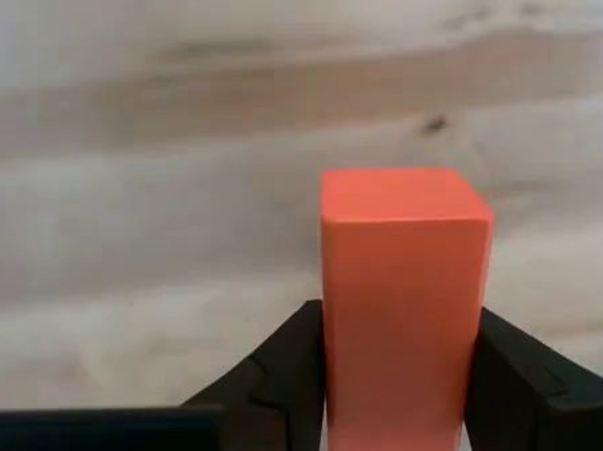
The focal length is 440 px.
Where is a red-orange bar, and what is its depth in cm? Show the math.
Position in the image: (406, 216)
Opposite edges: (325, 318), (478, 318)
Size in the image = 478 - 325 = 153 px
True size ≈ 2.8 cm
Distance from the camera = focal length * true size / size in the image = 440 * 2.8 / 153 = 8.1 cm
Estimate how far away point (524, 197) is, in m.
0.137
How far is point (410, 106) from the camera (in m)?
0.117
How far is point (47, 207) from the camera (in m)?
0.115
